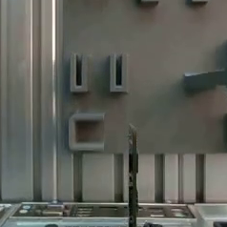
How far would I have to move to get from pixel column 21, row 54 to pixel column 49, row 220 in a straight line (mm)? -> About 157 mm.
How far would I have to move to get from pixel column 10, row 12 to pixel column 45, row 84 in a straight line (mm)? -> About 77 mm.
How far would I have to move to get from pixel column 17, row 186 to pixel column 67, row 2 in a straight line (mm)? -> About 183 mm.
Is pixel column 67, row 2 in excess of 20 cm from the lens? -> Yep.
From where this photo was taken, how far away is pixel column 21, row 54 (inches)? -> About 14.3 in.
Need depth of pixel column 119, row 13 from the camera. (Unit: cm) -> About 35.5 cm.
